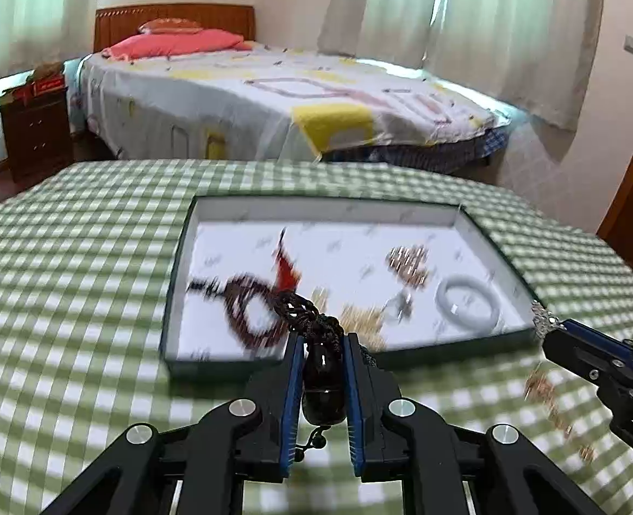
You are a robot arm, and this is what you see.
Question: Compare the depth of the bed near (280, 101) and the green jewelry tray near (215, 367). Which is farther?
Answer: It would be the bed.

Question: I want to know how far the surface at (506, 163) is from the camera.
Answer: Its depth is about 153.3 centimetres.

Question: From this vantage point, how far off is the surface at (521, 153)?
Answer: Around 145.5 centimetres.

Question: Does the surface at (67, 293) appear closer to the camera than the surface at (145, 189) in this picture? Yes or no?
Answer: yes

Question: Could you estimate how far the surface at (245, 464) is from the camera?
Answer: Close to 6.0 centimetres.

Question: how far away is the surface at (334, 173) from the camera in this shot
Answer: It's roughly 53.2 centimetres from the lens.

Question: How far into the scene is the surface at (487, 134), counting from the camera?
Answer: Somewhere near 129.6 centimetres.

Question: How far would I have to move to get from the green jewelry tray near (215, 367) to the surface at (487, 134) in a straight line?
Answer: Around 151.3 centimetres, point to point.

